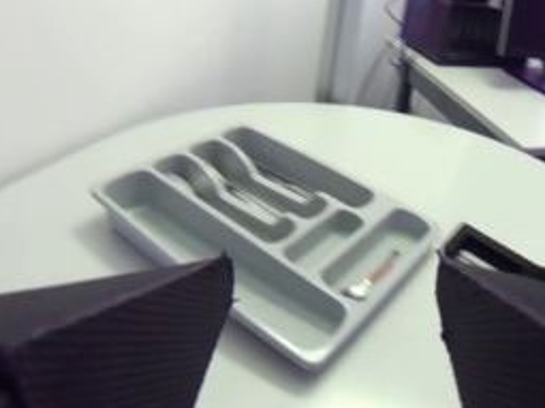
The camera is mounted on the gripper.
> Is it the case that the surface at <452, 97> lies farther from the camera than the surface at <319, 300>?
Yes.
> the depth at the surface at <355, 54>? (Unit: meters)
0.980
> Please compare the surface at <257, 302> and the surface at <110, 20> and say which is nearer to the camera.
surface at <257, 302>
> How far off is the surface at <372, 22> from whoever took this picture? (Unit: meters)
1.446
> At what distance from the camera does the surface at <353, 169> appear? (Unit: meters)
0.771
